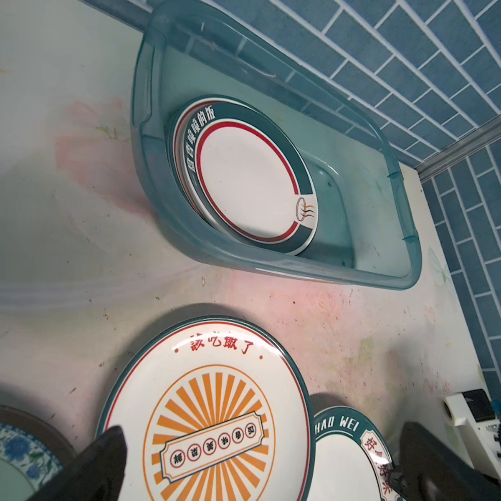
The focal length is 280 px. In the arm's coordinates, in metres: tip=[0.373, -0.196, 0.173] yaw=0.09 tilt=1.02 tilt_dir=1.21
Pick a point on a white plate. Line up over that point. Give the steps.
White plate: pixel (207, 404)
Going straight down, the gripper lands at: (143, 412)
Gap right in the image: about 0.054 m
Gap up in the image: about 0.005 m
Image right, in the arm's axes = (cos(yaw), sin(yaw)) = (cos(0.09), sin(0.09)) = (0.996, 0.090)
Image up, in the arm's axes = (-sin(yaw), cos(yaw)) = (-0.090, 0.996)
Move = gap right * image right + gap up * image up = 0.054 * (0.996, 0.090) + 0.005 * (-0.090, 0.996) = (0.053, 0.010) m
New position = tip + move = (0.373, -0.196) + (0.053, 0.010) = (0.426, -0.186) m
Length of the move = sqrt(0.053^2 + 0.010^2) = 0.054 m
Lined up already (within 0.02 m)? 0.054 >= 0.02, so no
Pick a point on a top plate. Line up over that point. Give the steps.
Top plate: pixel (240, 165)
Going straight down, the gripper lands at: (143, 412)
Gap right in the image: about 0.067 m
Gap up in the image: about 0.245 m
Image right, in the arm's axes = (cos(yaw), sin(yaw)) = (cos(0.09), sin(0.09)) = (0.996, 0.090)
Image up, in the arm's axes = (-sin(yaw), cos(yaw)) = (-0.090, 0.996)
Move = gap right * image right + gap up * image up = 0.067 * (0.996, 0.090) + 0.245 * (-0.090, 0.996) = (0.045, 0.250) m
New position = tip + move = (0.373, -0.196) + (0.045, 0.250) = (0.418, 0.054) m
Length of the move = sqrt(0.045^2 + 0.250^2) = 0.254 m
Lined up already (within 0.02 m)? 0.254 >= 0.02, so no
